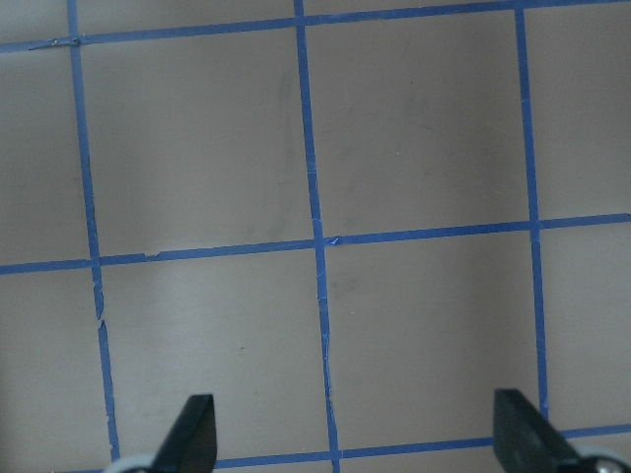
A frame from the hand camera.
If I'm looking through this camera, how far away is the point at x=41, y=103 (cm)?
48.6 centimetres
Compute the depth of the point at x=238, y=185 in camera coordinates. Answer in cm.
49.2 centimetres
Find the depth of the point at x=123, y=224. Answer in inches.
19.4 inches
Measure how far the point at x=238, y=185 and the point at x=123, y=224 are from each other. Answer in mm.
130 millimetres
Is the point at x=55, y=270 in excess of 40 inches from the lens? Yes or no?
No
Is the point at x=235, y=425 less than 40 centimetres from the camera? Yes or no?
No
